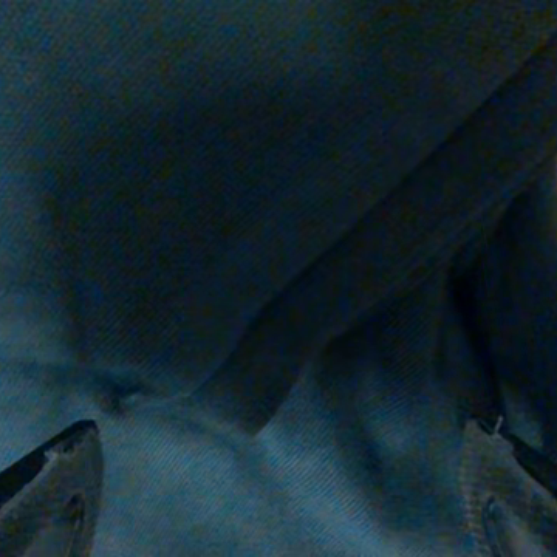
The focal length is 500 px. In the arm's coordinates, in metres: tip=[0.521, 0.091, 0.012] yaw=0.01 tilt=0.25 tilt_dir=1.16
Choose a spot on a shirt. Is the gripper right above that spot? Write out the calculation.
Shirt: at (299, 310)
Where the gripper would land: (270, 417)
Error right in the image: about 0.006 m
Error up in the image: about 0.025 m
Image right, in the arm's axes = (cos(yaw), sin(yaw)) = (cos(0.01), sin(0.01)) = (1.000, 0.010)
Image up, in the arm's axes = (-sin(yaw), cos(yaw)) = (-0.010, 1.000)
Move = error right * image right + error up * image up = 0.006 * (1.000, 0.010) + 0.025 * (-0.010, 1.000) = (0.006, 0.025) m
Target = tip + move = (0.521, 0.091) + (0.006, 0.025) = (0.527, 0.116) m
Length of the move = sqrt(0.006^2 + 0.025^2) = 0.026 m
Lined up (within 0.02 m)? 0.026 >= 0.02, so no
